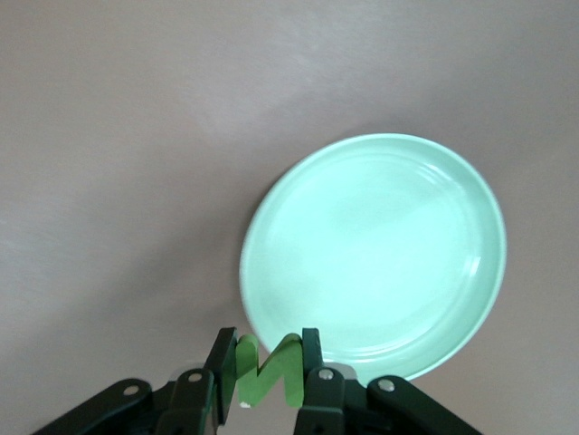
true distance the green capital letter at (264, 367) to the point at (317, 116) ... 0.17 metres
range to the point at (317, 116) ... 0.25 metres
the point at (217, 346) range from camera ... 0.14 metres
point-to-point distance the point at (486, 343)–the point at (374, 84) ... 0.25 metres
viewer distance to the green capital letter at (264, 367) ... 0.16 metres
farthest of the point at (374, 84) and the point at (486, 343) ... The point at (486, 343)
